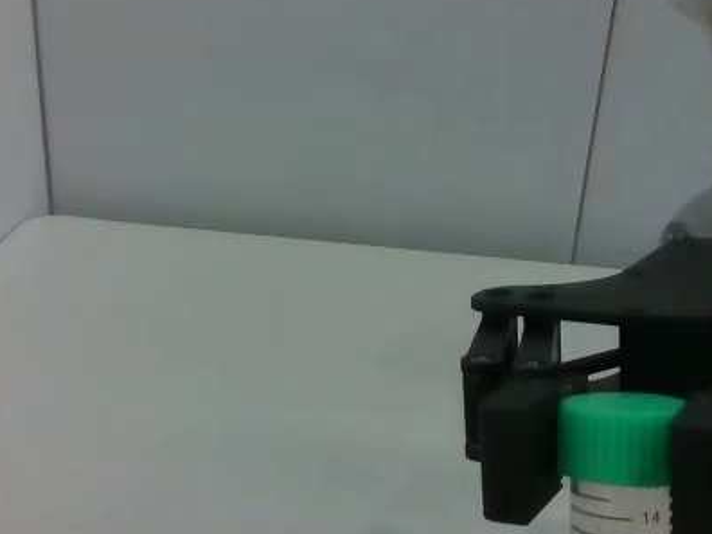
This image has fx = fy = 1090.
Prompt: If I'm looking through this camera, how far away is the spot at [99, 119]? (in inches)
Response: Close to 30.4 in.

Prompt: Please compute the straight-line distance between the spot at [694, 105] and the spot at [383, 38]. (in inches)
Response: Roughly 8.1 in in a straight line.

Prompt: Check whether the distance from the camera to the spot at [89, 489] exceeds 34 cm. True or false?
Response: true

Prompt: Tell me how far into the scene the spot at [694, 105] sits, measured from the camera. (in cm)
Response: Maybe 72.5 cm.

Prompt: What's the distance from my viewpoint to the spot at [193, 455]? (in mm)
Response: I'd estimate 532 mm.

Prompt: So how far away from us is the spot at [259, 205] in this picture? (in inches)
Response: The spot at [259, 205] sits about 31.1 in away.

